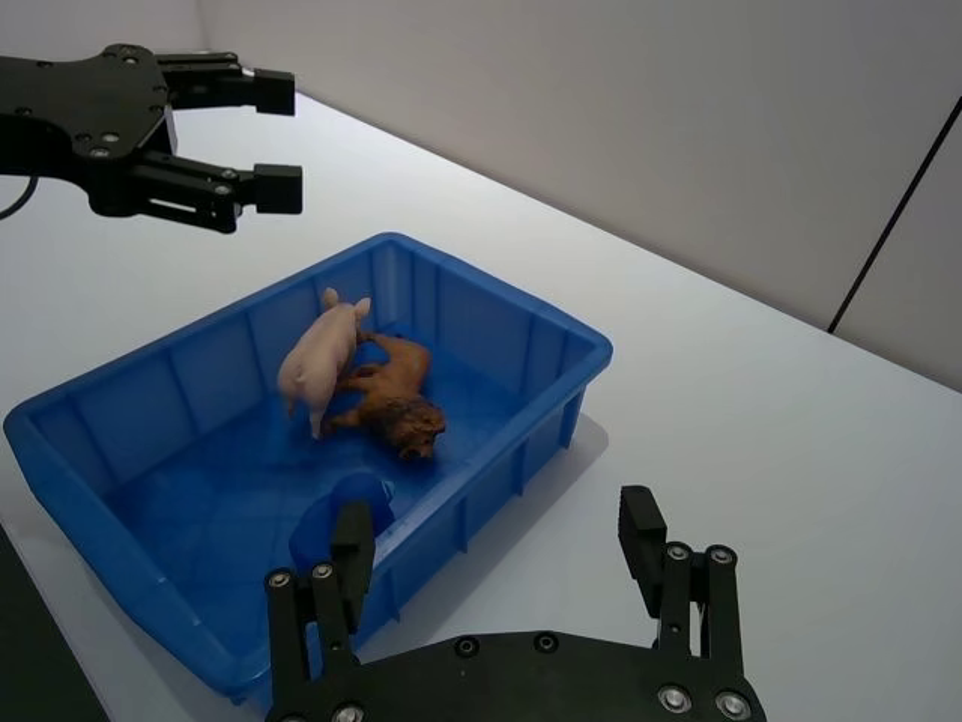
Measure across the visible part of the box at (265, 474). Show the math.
True size: about 24.9 cm
Endpoints: (101, 582), (535, 298)
Size in pixels = sqrt((535 - 101)^2 + (582 - 298)^2) = 519 px
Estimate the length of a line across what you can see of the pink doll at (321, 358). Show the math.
True size: about 3.0 cm
Endpoints: (293, 347), (343, 368)
Size in pixels = sqrt((343 - 293)^2 + (368 - 347)^2) = 54 px
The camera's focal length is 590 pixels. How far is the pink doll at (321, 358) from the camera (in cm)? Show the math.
Depth = focal length * true size / size in pixels = 590 * 3.0 / 54 = 32.8 cm
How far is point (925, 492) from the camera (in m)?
0.352
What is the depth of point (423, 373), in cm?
37.4
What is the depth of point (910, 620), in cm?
29.0
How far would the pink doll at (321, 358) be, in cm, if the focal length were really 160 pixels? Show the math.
Depth = focal length * true size / size in pixels = 160 * 3.0 / 54 = 8.9 cm
